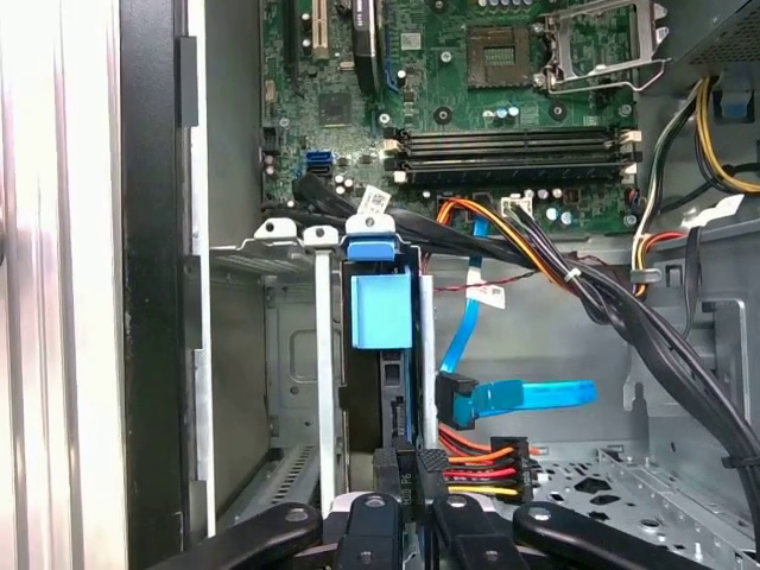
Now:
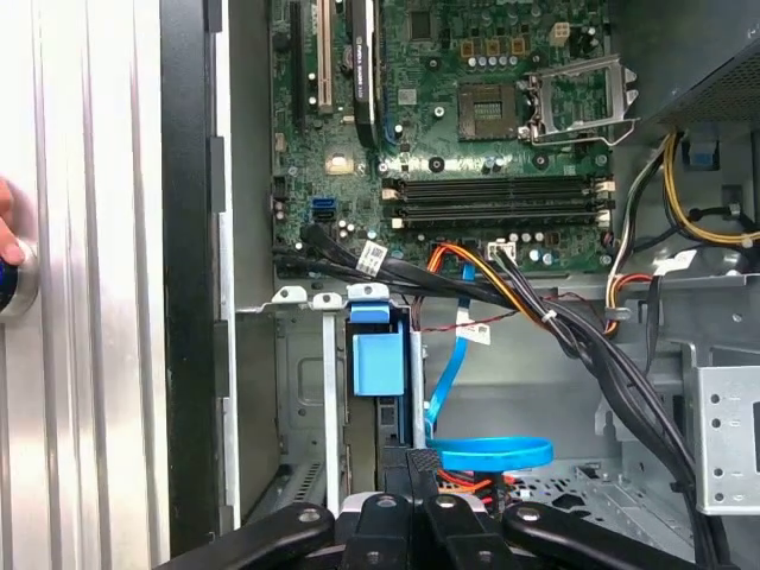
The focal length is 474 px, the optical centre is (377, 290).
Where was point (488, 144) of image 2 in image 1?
[500, 93]
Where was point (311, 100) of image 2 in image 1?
[305, 42]
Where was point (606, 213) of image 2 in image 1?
[632, 164]
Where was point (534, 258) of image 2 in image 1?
[552, 217]
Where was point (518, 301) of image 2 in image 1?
[537, 257]
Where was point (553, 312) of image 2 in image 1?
[577, 271]
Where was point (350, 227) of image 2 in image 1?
[348, 183]
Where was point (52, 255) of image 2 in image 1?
[20, 220]
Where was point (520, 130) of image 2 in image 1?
[535, 77]
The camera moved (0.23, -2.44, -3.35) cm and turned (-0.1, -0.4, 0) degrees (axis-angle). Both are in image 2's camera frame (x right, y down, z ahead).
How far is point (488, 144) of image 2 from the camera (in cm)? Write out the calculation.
Match in image 1: (500, 93)
Lens distortion: small
Without the rotation = (500, 93) rotated by (0.1, 0.4, 0) degrees = (504, 92)
Parallax in y = 92 − 144 = -52 px
Pixels from centre = 92 − 290 = -198 px
Depth = (focal length × move down − pixels from centre × move ahead) / parallax = (474 × (-2.44) − (-198) × (-3.35)) / (-52) = (-1156.56 − 663.3) / (-52) = -1819.86 / (-52) = 35.0 cm
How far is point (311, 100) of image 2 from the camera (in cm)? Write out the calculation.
Match in image 1: (305, 42)
Lens distortion: small
Without the rotation = (305, 42) rotated by (0.1, 0.4, 0) degrees = (308, 41)
Parallax in y = 41 − 100 = -59 px
Pixels from centre = 41 − 290 = -249 px
Depth = (focal length × move down − pixels from centre × move ahead) / parallax = (474 × (-2.44) − (-249) × (-3.35)) / (-59) = (-1156.56 − 834.15) / (-59) = -1990.71 / (-59) = 33.7 cm
